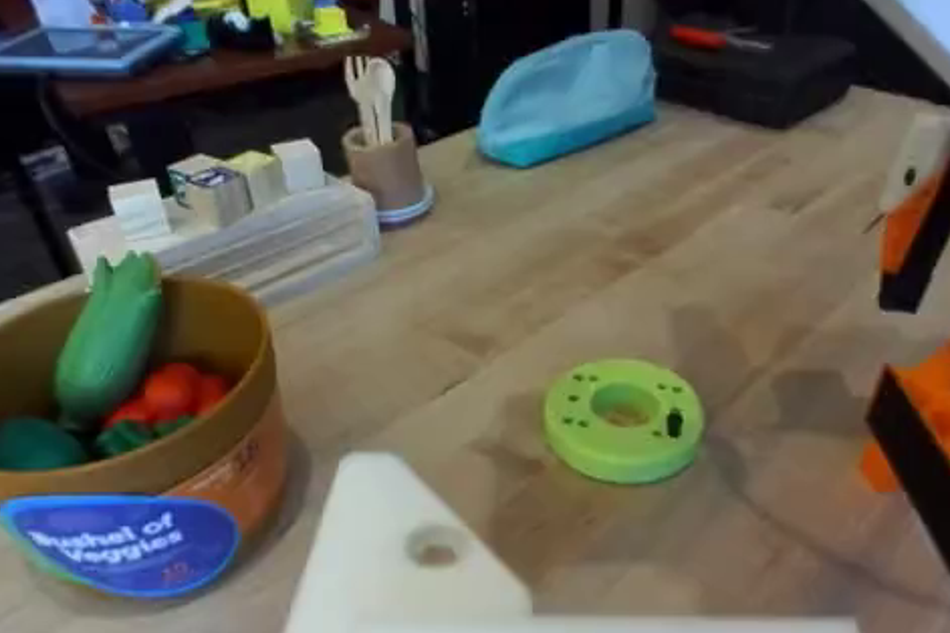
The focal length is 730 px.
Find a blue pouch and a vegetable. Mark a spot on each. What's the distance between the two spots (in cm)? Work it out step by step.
Blue pouch: pixel (569, 95), depth ≈ 73.1 cm
Vegetable: pixel (109, 343), depth ≈ 34.6 cm
Difference in the image plane ≈ 35.0 cm
Depth difference = 73.1 − 34.6 = 38.5 cm
Straight-line distance = √(difference in the image plane² + depth difference²) = √(35.0² + 38.5²) = 52.0 cm
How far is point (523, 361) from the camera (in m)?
0.476
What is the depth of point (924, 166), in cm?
37.2
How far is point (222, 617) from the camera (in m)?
0.328
